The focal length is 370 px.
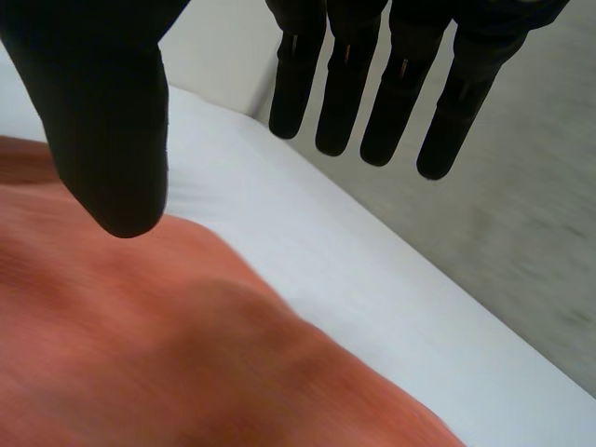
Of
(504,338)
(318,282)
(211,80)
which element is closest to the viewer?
(318,282)

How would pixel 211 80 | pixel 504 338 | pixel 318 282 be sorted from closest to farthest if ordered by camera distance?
1. pixel 318 282
2. pixel 504 338
3. pixel 211 80

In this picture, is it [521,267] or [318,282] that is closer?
[318,282]

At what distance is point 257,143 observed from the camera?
72.2 centimetres

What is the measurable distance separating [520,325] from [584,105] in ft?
1.06

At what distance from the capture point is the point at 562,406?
15.74 inches

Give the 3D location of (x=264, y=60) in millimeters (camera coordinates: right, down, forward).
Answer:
(-72, -386, 886)

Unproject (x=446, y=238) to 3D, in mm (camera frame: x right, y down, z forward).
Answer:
(256, 31, 618)

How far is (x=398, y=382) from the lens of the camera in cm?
29.0

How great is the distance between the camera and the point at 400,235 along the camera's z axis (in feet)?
2.20

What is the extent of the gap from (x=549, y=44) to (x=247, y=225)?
51.4 centimetres

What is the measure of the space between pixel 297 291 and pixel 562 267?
0.41 metres

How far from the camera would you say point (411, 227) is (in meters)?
0.66

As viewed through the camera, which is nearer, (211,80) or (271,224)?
(271,224)

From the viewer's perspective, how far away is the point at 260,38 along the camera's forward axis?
0.85m

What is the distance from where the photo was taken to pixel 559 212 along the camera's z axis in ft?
1.69

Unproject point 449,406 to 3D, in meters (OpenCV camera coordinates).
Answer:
(0.125, 0.150, 0.294)

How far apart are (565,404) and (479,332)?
0.11 m

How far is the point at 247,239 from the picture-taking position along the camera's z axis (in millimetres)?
373

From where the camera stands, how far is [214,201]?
0.41m

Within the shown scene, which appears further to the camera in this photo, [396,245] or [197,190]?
[396,245]

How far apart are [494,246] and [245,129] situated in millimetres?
517

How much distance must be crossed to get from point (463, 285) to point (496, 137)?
242 mm
